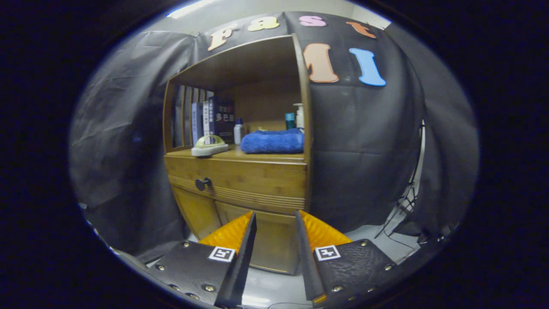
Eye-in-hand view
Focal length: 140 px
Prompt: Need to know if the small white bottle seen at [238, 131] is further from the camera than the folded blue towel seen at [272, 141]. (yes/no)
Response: Yes

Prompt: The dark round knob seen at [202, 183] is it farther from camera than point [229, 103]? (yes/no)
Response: No

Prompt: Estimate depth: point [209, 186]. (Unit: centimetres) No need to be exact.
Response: Roughly 40 centimetres from the viewpoint.

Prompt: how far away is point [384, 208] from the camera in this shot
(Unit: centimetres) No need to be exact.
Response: I'd say 73 centimetres.

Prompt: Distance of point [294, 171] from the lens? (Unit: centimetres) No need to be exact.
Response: The camera is 31 centimetres from point [294, 171].

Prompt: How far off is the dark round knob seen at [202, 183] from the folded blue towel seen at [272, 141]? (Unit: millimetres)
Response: I get 244 millimetres.

